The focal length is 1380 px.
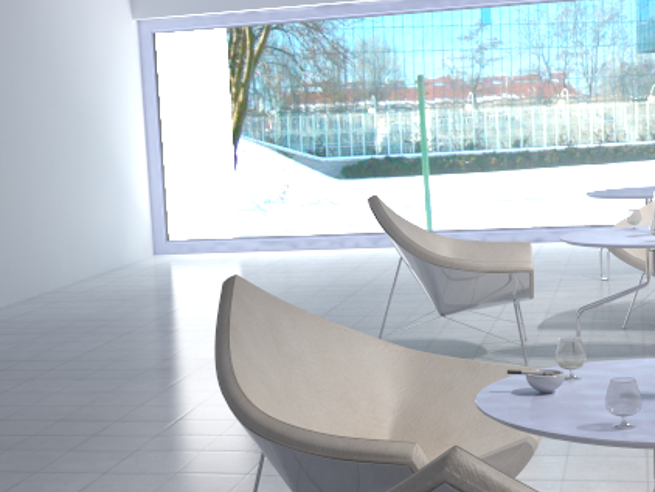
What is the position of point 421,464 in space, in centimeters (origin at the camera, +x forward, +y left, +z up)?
(286, -19, -46)

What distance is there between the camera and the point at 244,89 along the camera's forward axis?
13.3 metres

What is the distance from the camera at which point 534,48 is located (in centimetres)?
1264

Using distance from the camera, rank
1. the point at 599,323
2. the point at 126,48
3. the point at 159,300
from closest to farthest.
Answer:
the point at 599,323 < the point at 159,300 < the point at 126,48

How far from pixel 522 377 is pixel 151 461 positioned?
191cm

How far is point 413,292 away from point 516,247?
1948 mm

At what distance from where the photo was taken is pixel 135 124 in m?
11.6

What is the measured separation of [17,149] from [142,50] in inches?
105

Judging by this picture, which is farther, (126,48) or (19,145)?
(126,48)

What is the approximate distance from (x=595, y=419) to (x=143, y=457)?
93.8 inches

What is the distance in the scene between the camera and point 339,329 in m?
3.68

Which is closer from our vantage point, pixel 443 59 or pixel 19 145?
pixel 19 145

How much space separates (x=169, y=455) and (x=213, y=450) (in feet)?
0.51

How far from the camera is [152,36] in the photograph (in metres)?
11.7

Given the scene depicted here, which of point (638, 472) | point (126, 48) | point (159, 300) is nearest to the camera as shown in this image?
point (638, 472)

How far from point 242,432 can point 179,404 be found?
62cm

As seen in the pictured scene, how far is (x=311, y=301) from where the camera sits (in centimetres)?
845

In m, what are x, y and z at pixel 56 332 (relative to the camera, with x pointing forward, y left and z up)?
(7.71, 1.54, -0.49)

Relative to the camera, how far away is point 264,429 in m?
3.01

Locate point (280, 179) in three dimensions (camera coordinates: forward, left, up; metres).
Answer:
(13.27, 0.46, 0.64)

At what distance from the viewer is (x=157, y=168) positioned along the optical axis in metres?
11.8

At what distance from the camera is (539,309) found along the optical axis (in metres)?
7.67

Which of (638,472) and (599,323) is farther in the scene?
(599,323)
